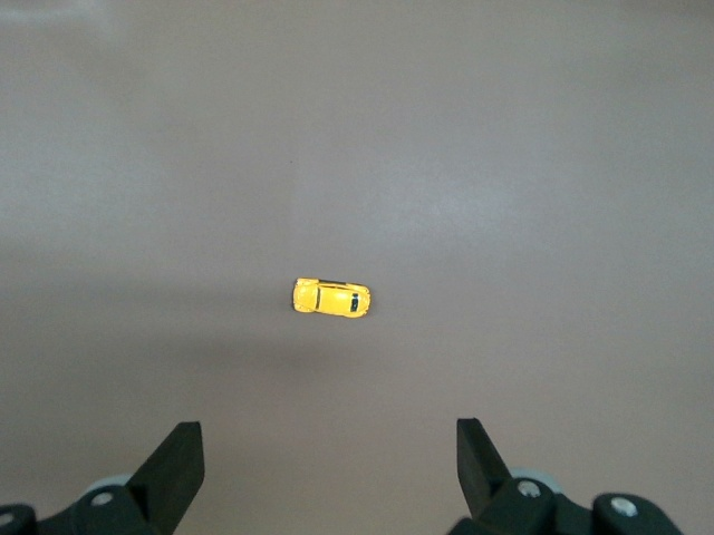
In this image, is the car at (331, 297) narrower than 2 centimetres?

no

